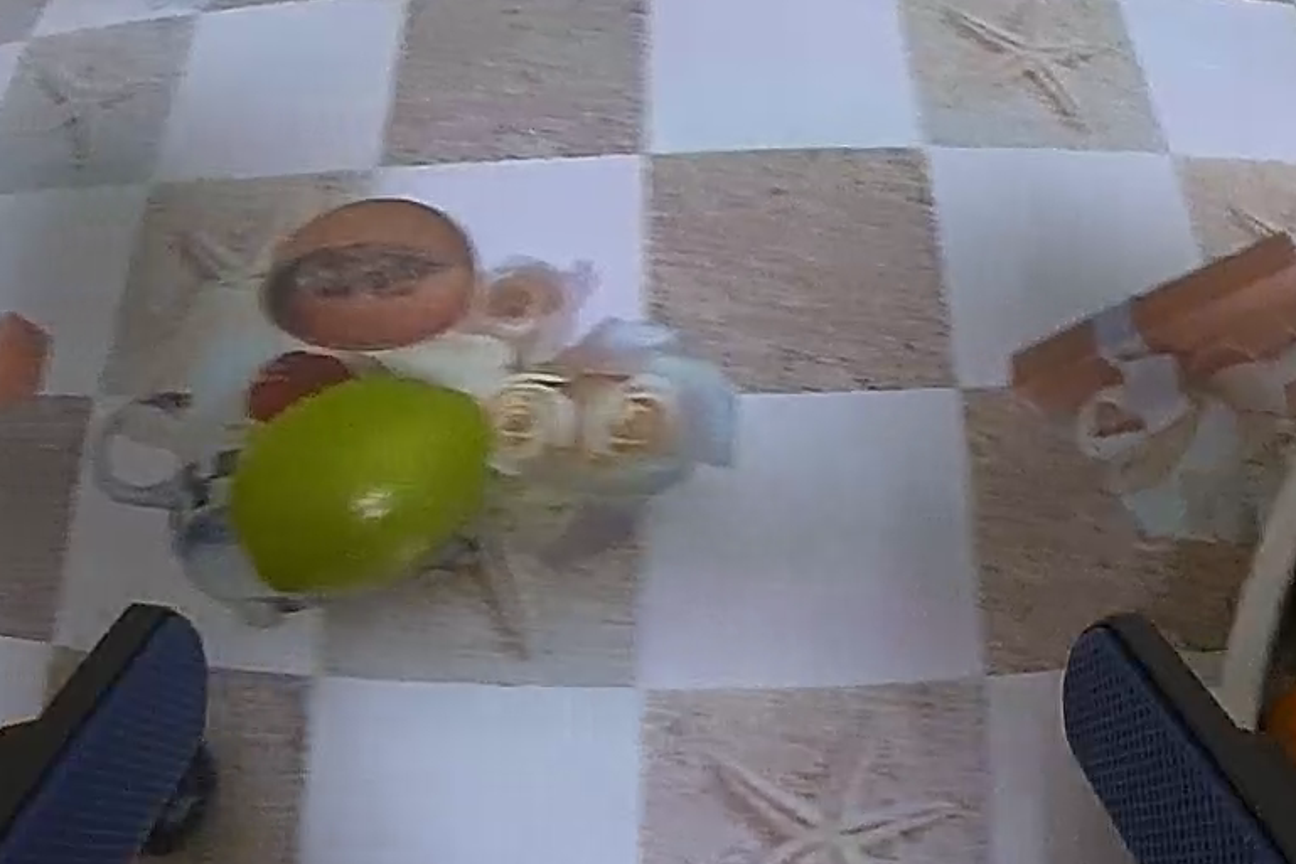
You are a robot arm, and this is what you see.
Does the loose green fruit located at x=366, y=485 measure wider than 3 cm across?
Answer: yes
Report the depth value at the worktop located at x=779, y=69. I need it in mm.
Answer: roughly 250 mm
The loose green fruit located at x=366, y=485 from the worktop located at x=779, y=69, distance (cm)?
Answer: roughly 14.3 cm
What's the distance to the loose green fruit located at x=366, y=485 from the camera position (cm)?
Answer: roughly 17.7 cm
